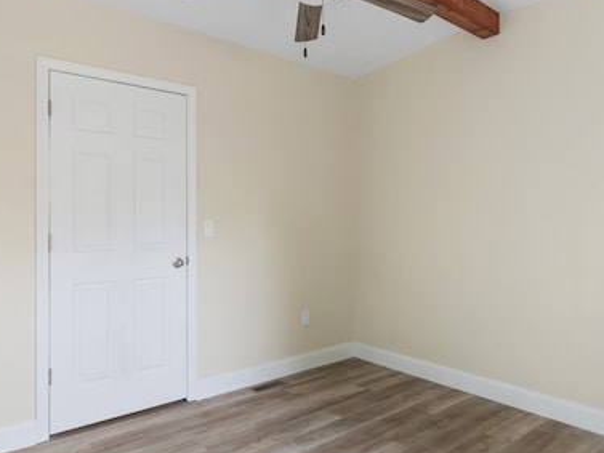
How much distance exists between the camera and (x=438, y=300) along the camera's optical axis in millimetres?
3697

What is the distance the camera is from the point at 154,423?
317cm

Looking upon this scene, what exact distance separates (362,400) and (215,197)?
1853mm

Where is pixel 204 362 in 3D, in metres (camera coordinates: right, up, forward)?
(-0.70, -1.01, 3.58)

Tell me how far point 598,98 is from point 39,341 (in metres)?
3.67

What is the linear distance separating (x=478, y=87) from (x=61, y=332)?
10.7 ft

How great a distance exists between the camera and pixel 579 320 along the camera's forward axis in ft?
9.13

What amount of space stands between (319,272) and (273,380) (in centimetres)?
99

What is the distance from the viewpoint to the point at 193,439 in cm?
291

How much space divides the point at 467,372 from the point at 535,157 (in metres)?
1.68

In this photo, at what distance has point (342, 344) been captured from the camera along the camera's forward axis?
14.4ft

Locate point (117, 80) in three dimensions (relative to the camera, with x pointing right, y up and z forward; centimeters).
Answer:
(-117, 94, 319)

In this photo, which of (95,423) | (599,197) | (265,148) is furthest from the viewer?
(265,148)

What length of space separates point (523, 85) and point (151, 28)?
101 inches

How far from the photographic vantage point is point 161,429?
10.1ft

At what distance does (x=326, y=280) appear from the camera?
4290mm

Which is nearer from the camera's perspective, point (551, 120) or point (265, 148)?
point (551, 120)

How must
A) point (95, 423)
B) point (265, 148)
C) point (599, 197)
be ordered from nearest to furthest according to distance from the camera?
point (599, 197) < point (95, 423) < point (265, 148)

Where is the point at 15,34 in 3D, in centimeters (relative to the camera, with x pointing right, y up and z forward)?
(-160, 109, 287)

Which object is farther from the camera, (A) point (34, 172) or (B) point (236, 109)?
(B) point (236, 109)

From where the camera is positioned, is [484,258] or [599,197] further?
[484,258]

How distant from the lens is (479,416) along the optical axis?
2.99 m

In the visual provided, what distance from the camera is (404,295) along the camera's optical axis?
399cm
